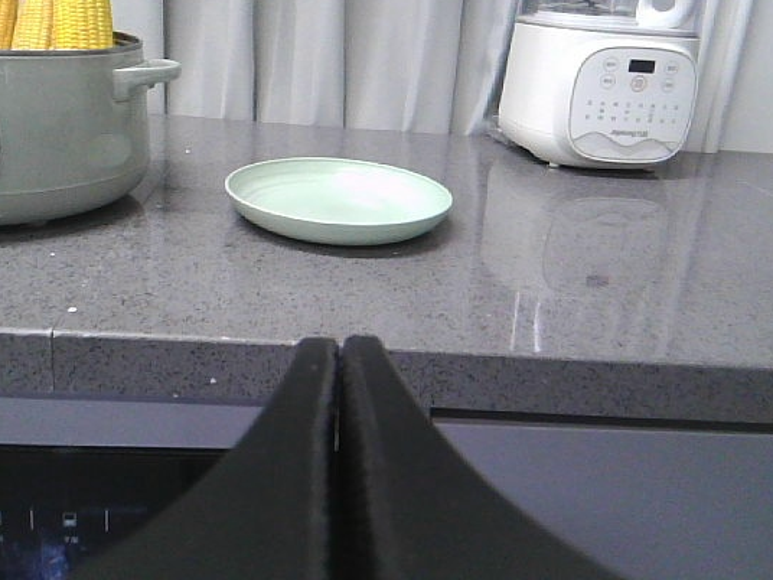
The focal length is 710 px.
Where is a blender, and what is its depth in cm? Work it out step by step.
Location: (600, 78)
Opposite edges: (519, 14), (697, 33)
Size in the image = sqrt((697 - 519)^2 + (33 - 14)^2) = 179 px
Physical size ≈ 21.1 cm
Distance from the camera = focal length * physical size / size in the image = 710 * 21.1 / 179 = 83.7 cm
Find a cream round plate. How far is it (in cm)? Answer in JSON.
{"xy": [309, 198], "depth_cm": 65.9}
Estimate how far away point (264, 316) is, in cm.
44.3
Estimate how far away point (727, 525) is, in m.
0.48
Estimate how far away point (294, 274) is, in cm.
50.8
